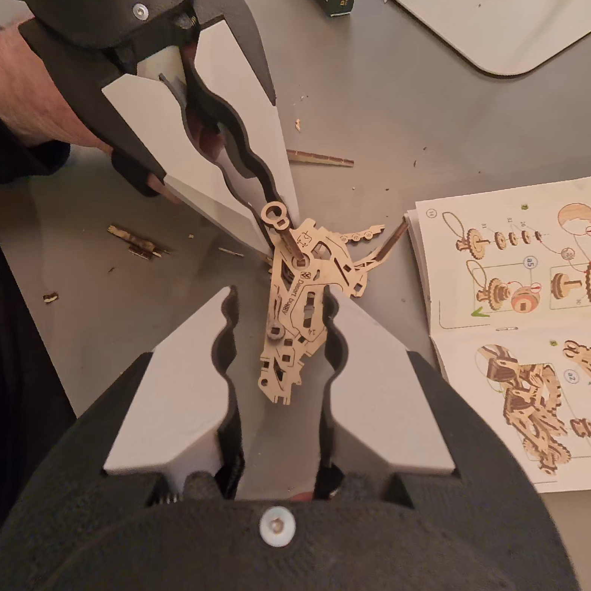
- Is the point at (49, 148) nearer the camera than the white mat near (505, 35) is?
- Yes.
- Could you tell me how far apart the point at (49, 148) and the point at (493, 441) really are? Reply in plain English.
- Straight-line distance, the point at (49, 148) to the point at (493, 441): 299 mm.
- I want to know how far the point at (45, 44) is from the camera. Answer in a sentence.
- The point at (45, 44) lies at roughly 123 mm from the camera.
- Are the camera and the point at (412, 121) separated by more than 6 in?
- Yes.
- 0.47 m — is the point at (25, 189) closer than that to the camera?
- Yes.
